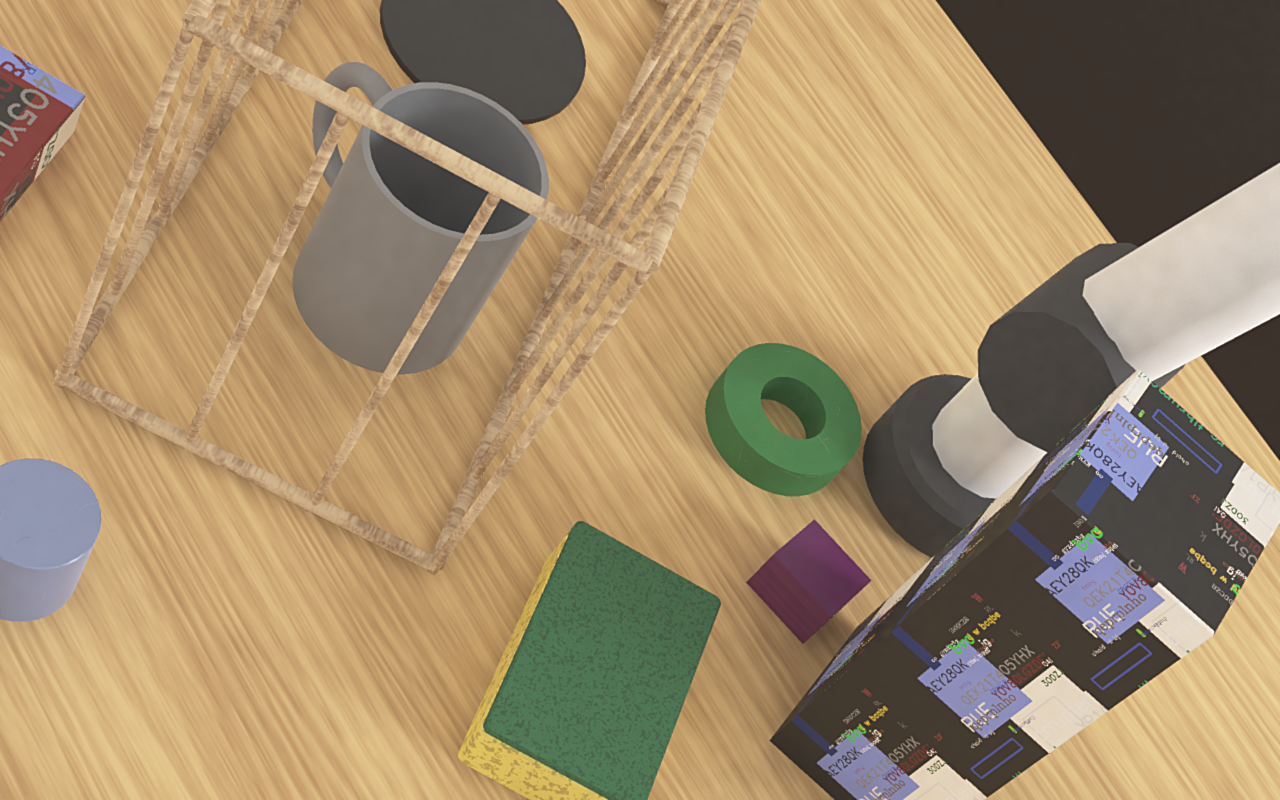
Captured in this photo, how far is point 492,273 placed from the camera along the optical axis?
0.821m

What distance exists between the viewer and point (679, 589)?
2.691 ft

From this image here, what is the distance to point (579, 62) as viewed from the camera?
0.998 metres

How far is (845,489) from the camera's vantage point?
0.929 m

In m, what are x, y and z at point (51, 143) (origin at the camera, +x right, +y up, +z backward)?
(-0.233, 0.102, -0.831)

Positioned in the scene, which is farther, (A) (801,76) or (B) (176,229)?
(A) (801,76)

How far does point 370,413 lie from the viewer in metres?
0.754

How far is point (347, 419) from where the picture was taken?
2.757 feet

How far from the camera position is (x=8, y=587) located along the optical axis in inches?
28.23

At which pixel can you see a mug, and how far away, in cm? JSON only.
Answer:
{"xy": [392, 248], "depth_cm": 79.9}

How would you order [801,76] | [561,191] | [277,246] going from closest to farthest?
[277,246] → [561,191] → [801,76]

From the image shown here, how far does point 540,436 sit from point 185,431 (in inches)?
6.00

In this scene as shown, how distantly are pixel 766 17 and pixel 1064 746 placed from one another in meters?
0.405

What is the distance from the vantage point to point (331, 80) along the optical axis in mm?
846

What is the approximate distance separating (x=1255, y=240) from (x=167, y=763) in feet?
1.416

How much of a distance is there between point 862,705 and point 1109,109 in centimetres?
77.2

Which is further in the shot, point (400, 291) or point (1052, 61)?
point (1052, 61)

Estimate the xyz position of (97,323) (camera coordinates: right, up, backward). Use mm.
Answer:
(-209, 29, -808)
